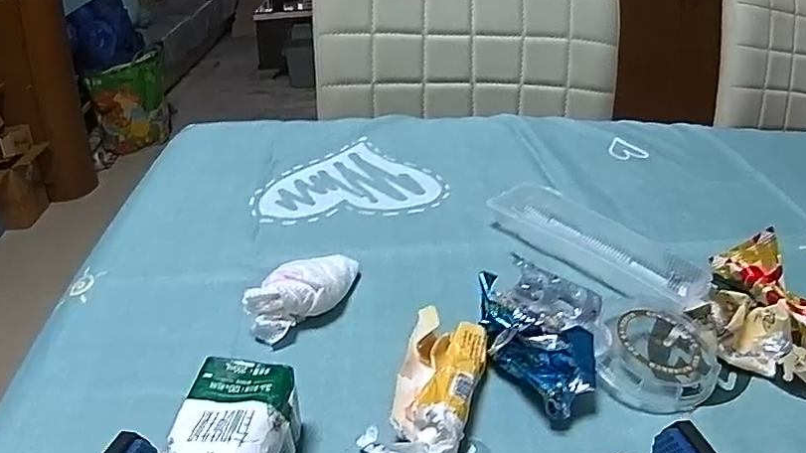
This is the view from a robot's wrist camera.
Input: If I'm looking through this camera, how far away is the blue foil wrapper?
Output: about 316 millimetres
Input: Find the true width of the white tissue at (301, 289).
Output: about 38 millimetres
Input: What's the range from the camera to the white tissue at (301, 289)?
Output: about 363 millimetres
